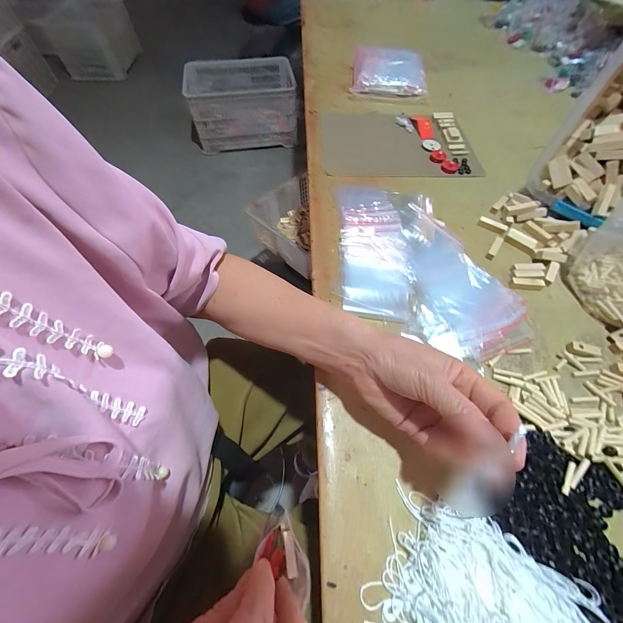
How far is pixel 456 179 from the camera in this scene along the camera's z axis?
511mm

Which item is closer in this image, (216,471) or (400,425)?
(400,425)

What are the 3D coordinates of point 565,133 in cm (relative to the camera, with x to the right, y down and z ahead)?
(36.9, -25.9, 40.8)

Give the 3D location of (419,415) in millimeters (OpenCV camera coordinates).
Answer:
(90, 87, 236)

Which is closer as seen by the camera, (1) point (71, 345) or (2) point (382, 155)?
(1) point (71, 345)

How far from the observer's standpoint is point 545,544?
0.234 m

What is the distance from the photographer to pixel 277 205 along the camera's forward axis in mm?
1137

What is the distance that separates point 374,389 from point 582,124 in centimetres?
49.4

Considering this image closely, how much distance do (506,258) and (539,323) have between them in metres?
0.102

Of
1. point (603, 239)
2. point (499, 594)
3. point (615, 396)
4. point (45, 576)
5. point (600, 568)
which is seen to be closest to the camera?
point (45, 576)

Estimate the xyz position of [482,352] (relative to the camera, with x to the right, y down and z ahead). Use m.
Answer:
(0.198, 0.047, 0.326)

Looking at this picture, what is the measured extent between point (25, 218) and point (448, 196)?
0.529 metres

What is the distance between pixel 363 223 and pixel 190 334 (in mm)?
291

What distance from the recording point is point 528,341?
0.335 metres

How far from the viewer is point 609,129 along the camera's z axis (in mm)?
382

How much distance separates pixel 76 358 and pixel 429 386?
9.93 inches

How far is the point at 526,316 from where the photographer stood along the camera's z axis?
13.72 inches

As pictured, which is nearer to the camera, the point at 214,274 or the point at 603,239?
the point at 214,274

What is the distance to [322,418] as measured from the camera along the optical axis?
0.936ft

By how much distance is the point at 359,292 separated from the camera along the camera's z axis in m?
0.360

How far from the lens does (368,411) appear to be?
29.0 cm

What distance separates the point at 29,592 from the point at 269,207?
114.8cm

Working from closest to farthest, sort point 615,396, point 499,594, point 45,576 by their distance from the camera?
point 45,576 < point 499,594 < point 615,396
